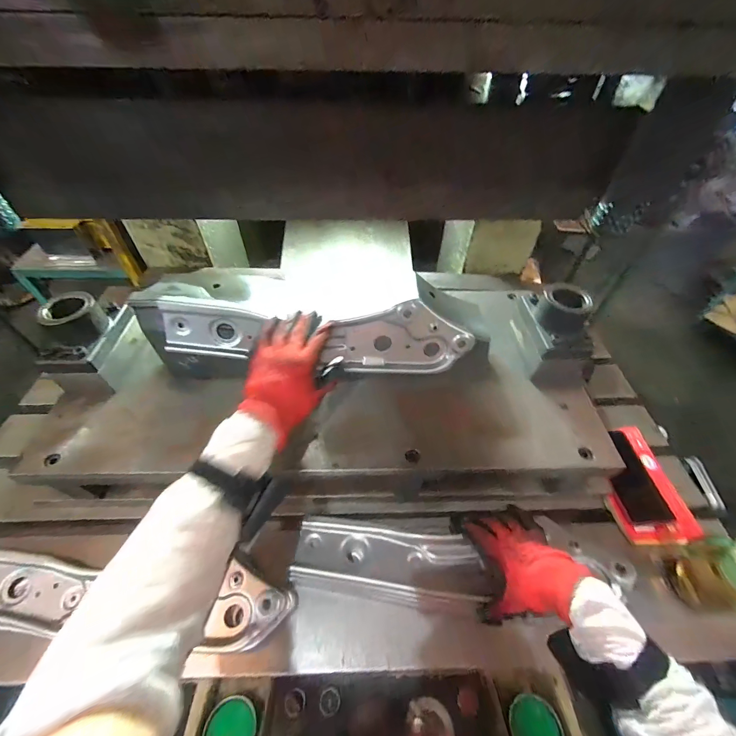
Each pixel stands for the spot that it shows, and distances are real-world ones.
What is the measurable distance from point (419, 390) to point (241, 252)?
87.9 centimetres

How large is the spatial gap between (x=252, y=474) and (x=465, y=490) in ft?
1.174

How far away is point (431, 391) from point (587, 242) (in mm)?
1958

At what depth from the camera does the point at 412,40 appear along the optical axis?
8.35 inches

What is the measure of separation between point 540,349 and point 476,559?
12.52 inches

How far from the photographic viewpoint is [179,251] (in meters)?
0.868

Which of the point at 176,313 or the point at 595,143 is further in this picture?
the point at 176,313

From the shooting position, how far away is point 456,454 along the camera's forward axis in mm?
506

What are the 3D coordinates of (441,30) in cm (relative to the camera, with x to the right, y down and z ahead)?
(4.6, -20.9, 21.0)

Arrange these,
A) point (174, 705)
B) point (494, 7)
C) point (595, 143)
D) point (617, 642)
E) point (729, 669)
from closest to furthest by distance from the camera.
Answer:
point (494, 7), point (174, 705), point (595, 143), point (617, 642), point (729, 669)

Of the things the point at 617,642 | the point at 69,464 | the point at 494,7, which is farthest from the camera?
the point at 69,464

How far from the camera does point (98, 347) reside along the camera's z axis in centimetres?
49.6

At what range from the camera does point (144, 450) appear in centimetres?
49.1

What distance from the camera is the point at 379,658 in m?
0.433

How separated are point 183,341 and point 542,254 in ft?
7.573

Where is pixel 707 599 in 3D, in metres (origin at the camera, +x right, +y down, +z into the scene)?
(0.470, 0.321, 0.470)

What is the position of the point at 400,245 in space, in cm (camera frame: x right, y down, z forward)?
(11.6, -43.3, 120.4)

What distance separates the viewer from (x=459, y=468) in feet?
1.640

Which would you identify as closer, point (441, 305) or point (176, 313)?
point (176, 313)

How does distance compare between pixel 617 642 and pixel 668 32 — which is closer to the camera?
pixel 668 32

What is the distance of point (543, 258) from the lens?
220.6 cm

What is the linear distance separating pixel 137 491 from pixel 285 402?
1.172ft

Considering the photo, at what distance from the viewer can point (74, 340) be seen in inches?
20.61
